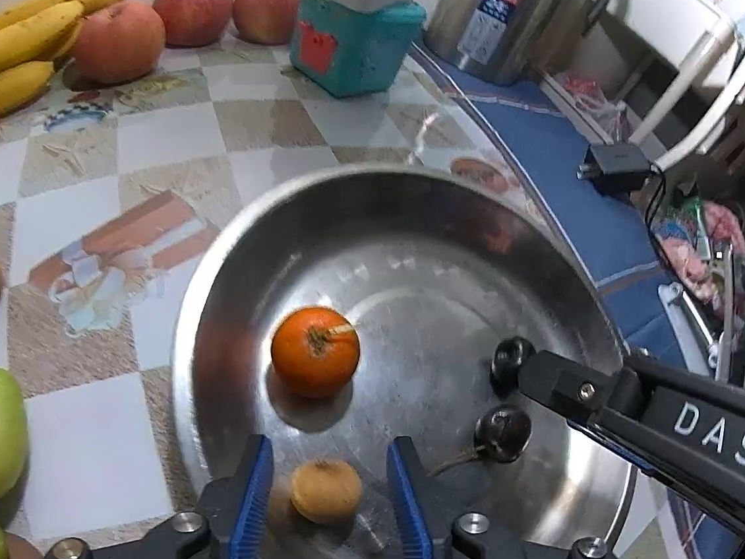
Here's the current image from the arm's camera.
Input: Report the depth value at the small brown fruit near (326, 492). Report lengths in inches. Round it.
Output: 5in.
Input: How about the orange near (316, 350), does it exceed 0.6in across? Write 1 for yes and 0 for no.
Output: 1
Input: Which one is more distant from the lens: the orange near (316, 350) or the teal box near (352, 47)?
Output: That's the teal box.
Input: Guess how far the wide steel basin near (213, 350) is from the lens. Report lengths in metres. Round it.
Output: I'd estimate 0.15m.
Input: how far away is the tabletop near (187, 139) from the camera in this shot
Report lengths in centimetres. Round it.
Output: Roughly 22cm from the viewpoint.
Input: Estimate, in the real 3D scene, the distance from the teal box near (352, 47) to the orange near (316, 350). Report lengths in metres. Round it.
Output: 0.23m
